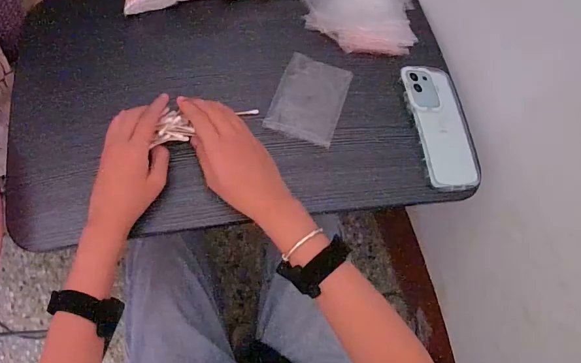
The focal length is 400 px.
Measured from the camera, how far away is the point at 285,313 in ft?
1.804

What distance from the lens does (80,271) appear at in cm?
33.6

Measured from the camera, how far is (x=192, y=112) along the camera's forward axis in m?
0.405

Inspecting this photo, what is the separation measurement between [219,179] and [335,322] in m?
0.174

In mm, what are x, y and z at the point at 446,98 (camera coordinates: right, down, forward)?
(205, -115, 495)

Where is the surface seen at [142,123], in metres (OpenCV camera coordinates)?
(-0.145, -0.062, 0.380)

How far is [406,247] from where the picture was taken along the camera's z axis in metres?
0.856

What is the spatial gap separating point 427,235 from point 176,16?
59.4cm

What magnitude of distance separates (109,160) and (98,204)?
0.045 meters

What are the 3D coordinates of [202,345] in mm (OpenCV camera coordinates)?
(-115, 215, 486)

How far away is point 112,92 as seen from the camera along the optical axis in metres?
0.441

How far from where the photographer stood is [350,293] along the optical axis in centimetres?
34.3

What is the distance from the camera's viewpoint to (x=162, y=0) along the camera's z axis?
1.499 ft

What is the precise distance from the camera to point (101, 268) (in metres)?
0.341

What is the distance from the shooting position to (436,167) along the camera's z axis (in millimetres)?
464

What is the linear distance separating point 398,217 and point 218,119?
1.891ft
